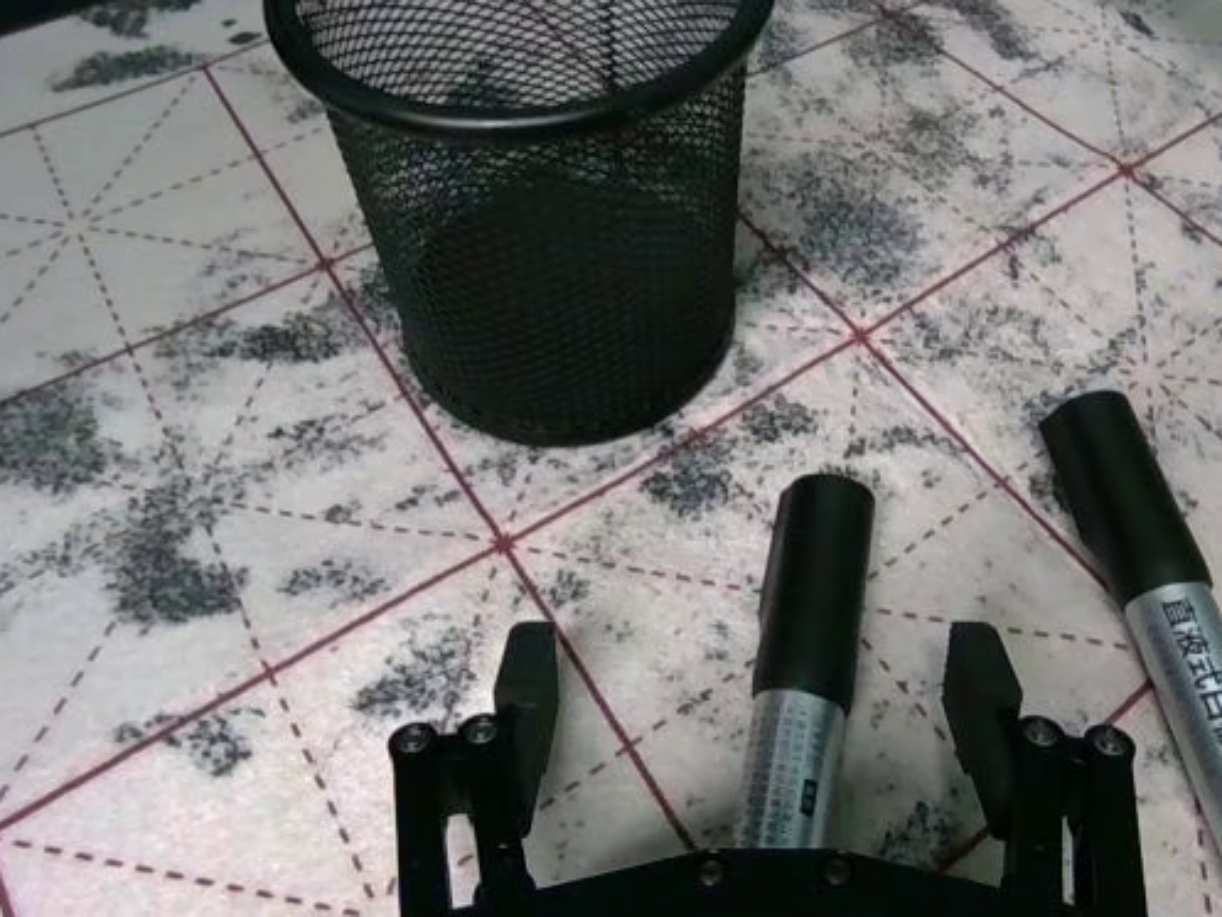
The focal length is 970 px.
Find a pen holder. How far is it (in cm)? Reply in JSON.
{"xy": [522, 148], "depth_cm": 15.2}
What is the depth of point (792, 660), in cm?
17.8
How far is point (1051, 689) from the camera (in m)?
0.193
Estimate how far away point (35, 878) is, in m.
0.166
